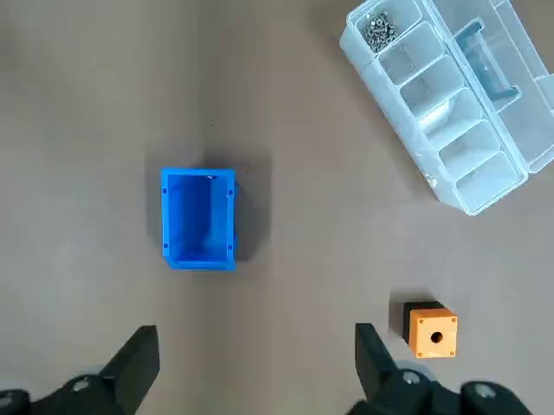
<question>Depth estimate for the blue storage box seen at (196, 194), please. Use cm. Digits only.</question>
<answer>59.8</answer>
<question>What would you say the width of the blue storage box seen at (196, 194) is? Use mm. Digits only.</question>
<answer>113</answer>
